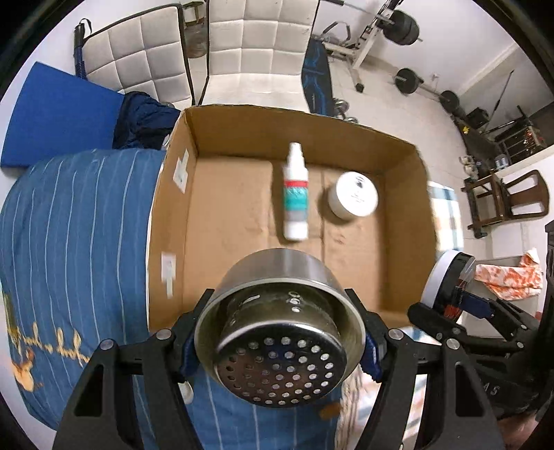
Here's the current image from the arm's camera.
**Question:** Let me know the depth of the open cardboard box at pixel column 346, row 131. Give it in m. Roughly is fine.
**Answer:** The camera sees the open cardboard box at pixel column 346, row 131 at a depth of 0.25 m.

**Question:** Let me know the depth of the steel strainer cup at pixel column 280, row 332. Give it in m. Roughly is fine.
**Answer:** The camera sees the steel strainer cup at pixel column 280, row 332 at a depth of 0.06 m.

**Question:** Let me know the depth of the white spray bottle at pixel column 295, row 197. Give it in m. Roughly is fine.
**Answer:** The camera sees the white spray bottle at pixel column 295, row 197 at a depth of 0.27 m.

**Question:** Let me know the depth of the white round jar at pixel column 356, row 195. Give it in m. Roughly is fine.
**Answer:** The camera sees the white round jar at pixel column 356, row 195 at a depth of 0.29 m.

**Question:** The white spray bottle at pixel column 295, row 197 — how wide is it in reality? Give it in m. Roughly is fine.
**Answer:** A grasp on the white spray bottle at pixel column 295, row 197 requires a jaw opening of about 0.03 m.

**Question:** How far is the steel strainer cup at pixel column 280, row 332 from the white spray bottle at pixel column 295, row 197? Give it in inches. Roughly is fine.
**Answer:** The 3D distance between the steel strainer cup at pixel column 280, row 332 and the white spray bottle at pixel column 295, row 197 comes to 9 in.

